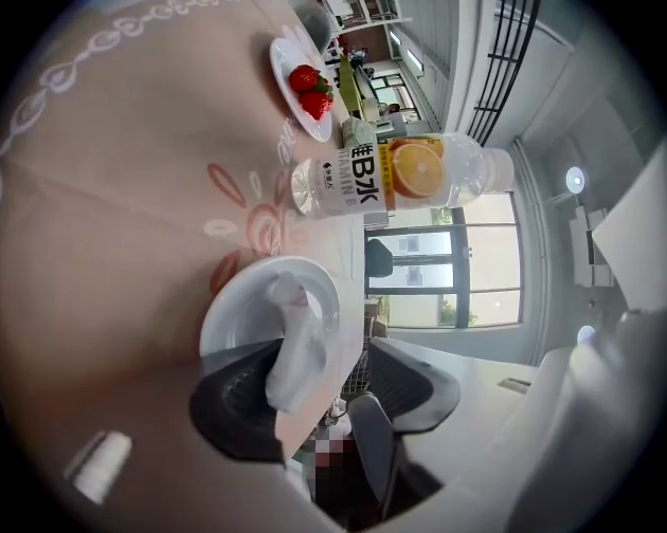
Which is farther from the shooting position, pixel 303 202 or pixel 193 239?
pixel 303 202

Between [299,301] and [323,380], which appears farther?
[323,380]

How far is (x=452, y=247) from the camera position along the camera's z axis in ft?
10.790

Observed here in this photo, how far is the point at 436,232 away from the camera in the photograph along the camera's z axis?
3493 millimetres

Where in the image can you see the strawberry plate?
(282,61)

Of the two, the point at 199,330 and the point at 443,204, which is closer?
the point at 199,330

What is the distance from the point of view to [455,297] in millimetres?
3194

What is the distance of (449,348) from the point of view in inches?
117.76

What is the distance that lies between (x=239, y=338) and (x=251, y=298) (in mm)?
24

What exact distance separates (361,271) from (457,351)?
422.8 cm

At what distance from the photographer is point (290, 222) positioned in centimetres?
14.2

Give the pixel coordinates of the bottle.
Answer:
[390, 179]

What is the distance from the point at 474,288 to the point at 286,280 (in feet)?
14.591

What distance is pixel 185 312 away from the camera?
6.0 centimetres

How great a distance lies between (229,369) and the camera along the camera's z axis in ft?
0.204

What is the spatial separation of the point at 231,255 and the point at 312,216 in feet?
0.312

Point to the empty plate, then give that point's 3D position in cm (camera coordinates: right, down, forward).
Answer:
(228, 313), at (-5.3, 2.4, 7.0)

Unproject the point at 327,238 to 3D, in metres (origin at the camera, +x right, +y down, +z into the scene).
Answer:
(-0.008, -0.039, 0.218)

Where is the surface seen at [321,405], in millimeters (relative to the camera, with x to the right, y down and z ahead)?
(-16, 195, 183)

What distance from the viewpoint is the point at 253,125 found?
0.091 m
